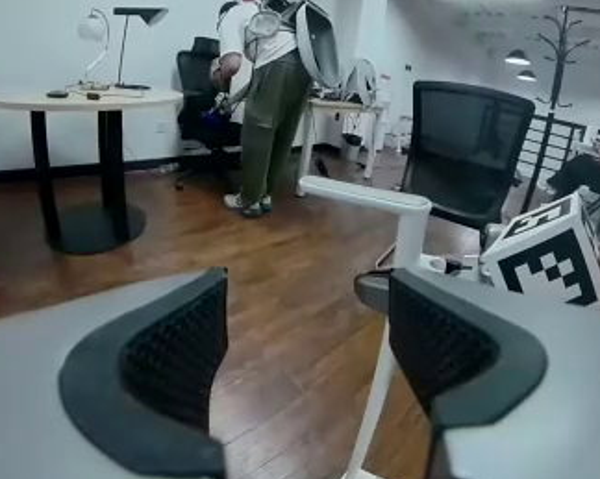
Please compare the person at pixel (x=267, y=102) and the surface at (x=300, y=322) and say which is nearer to the camera. Answer in a sentence.
The person at pixel (x=267, y=102) and the surface at (x=300, y=322) differ in depth, and the closer of them is the surface at (x=300, y=322).
Is the separation between the surface at (x=441, y=139) and the camera under 0.6 meters?
No
How much further from the lens than the surface at (x=271, y=21) is the surface at (x=182, y=219)? Answer in a sentence.
From the camera, the surface at (x=182, y=219) is more distant than the surface at (x=271, y=21) by 0.52 meters.
What's the distance to the surface at (x=236, y=23) from the camera position? Answer in a sentence.
Relative to the camera, the surface at (x=236, y=23) sits at a depth of 1.14 meters.
